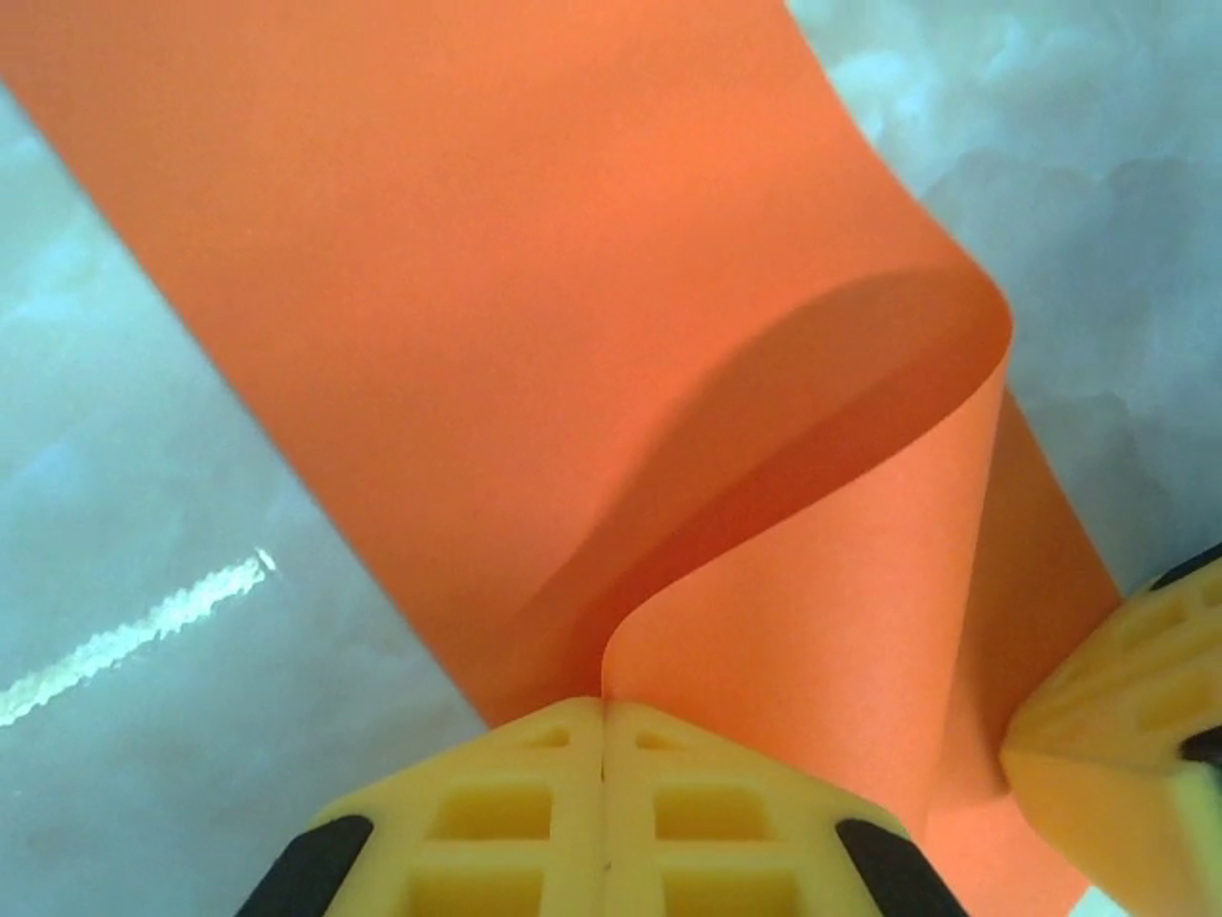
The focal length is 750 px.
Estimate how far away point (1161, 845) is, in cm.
8.1
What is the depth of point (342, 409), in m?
0.093
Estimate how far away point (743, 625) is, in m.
0.096
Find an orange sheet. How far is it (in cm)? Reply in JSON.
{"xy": [566, 285], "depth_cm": 10.1}
